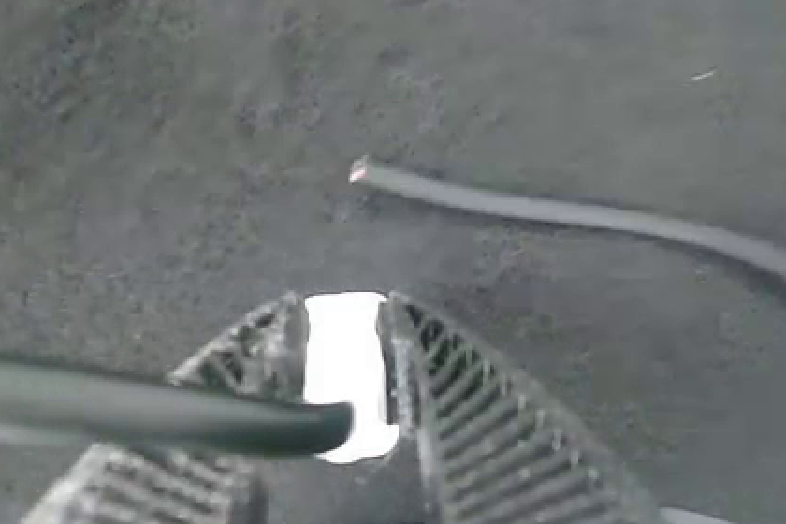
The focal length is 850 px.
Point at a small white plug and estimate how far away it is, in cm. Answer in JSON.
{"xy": [349, 358], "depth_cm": 12.0}
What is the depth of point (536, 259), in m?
0.174
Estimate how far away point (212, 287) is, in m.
0.165
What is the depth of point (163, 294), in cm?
16.3
